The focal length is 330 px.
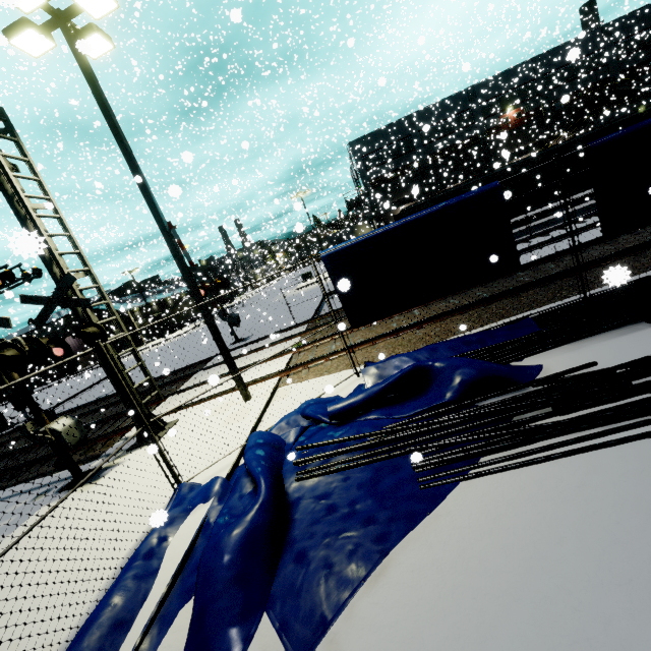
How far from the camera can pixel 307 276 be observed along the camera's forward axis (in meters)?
43.1

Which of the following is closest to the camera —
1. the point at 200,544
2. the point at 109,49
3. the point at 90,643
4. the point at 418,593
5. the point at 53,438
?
the point at 418,593

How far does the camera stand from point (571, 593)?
102 inches

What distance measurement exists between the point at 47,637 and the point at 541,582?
5.66m

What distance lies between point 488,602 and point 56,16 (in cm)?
1223

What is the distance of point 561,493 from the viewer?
3395 mm

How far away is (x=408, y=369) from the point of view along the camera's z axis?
6086mm

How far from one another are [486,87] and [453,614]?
178 ft

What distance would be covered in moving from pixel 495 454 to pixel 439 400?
130 cm

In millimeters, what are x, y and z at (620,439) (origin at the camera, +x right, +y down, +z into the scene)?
(3323, 1287, 3660)

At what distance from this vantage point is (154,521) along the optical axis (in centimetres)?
296

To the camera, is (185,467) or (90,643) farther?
(185,467)

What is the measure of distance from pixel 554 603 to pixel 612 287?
697cm

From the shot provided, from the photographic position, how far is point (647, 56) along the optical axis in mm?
39156

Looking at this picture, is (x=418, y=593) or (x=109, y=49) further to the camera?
(x=109, y=49)

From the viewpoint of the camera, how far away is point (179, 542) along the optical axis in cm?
470

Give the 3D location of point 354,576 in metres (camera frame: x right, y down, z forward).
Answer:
(0.30, 2.58, 3.35)

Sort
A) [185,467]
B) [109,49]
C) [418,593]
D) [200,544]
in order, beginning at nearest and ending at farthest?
[418,593]
[200,544]
[185,467]
[109,49]

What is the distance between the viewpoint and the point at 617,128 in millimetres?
16688

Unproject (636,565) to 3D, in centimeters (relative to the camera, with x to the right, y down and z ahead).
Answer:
(249, 192, 261)

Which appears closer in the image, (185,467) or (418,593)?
(418,593)

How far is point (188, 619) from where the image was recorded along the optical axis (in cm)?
366

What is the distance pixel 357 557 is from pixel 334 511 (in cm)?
80
